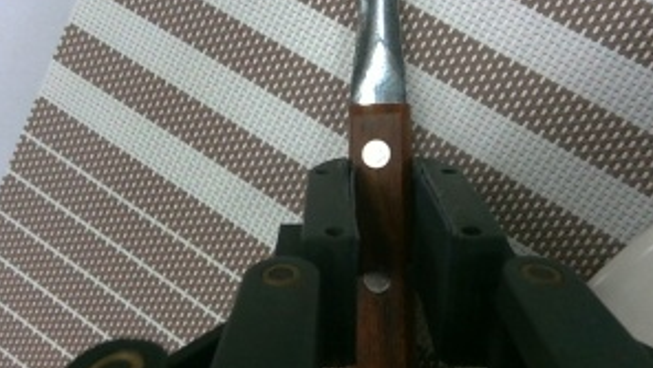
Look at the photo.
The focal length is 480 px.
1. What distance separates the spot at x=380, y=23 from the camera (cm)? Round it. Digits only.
11
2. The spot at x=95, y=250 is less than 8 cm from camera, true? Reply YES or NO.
NO
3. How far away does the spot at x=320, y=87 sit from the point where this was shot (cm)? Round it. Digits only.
12
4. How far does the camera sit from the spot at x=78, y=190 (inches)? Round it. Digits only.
5
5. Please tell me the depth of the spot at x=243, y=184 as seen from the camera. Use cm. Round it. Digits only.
13
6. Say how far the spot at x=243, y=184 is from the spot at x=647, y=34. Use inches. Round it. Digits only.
4
